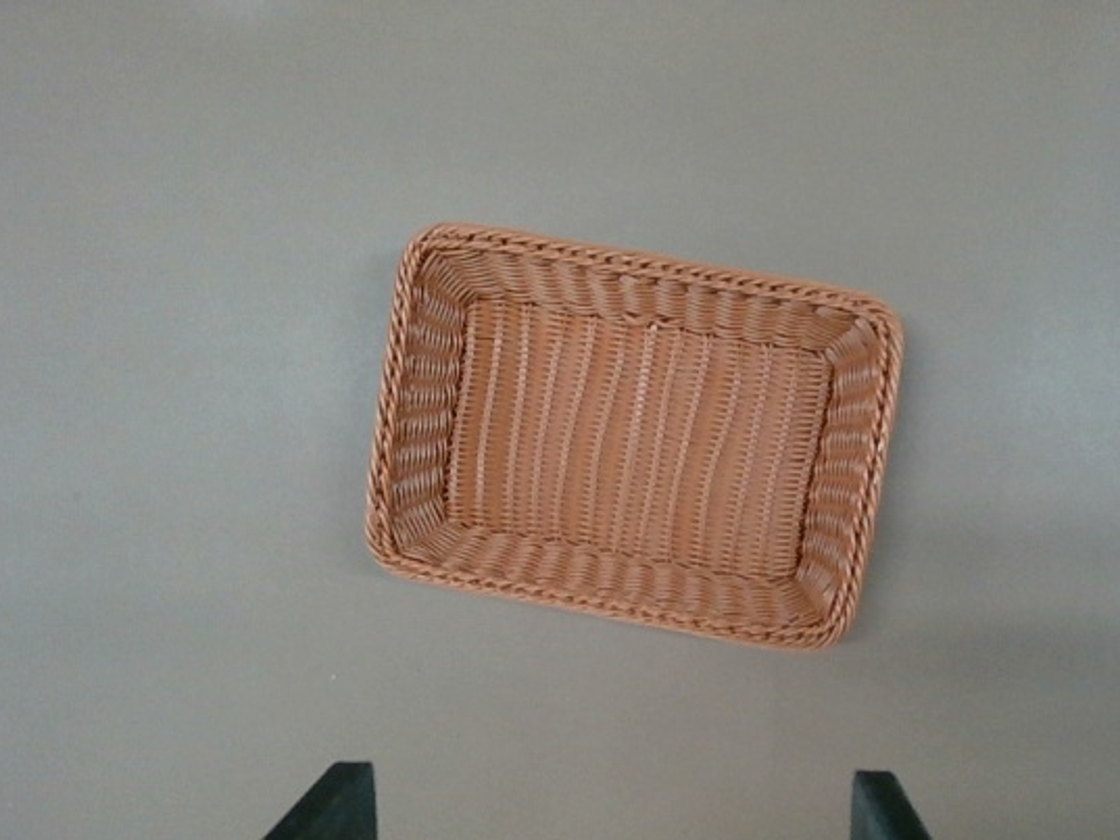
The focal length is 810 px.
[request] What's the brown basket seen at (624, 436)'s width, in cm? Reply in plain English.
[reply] Measured across, the brown basket seen at (624, 436) comes to 24.7 cm.
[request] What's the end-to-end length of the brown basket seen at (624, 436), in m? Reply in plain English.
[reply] Physically, the brown basket seen at (624, 436) is about 0.346 m in length.
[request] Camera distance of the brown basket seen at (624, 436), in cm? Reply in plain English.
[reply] Relative to the camera, the brown basket seen at (624, 436) sits at a depth of 60.7 cm.
